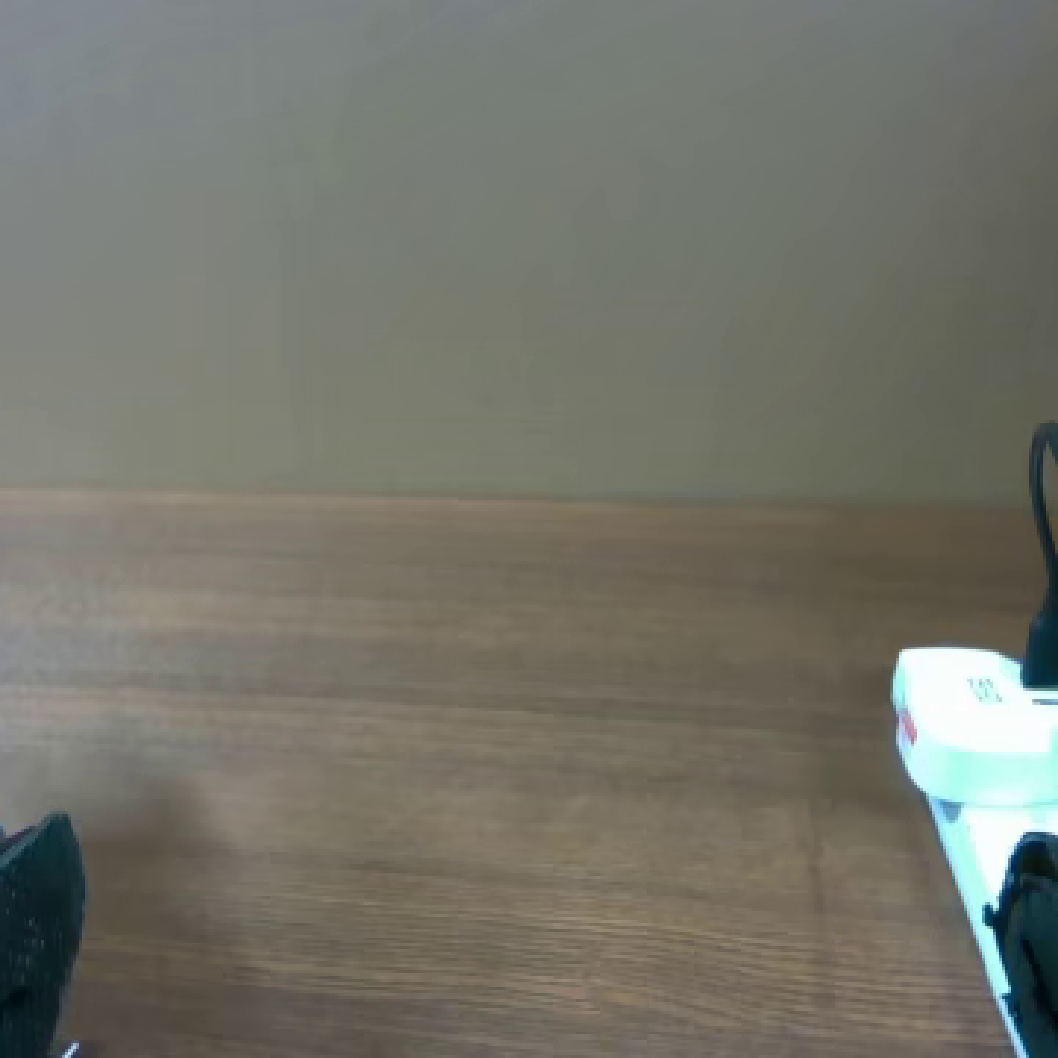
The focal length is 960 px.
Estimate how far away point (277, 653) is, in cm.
47.7
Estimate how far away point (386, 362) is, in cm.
62.2
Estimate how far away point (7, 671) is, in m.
0.467
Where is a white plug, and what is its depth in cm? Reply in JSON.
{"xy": [1006, 745], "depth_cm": 32.7}
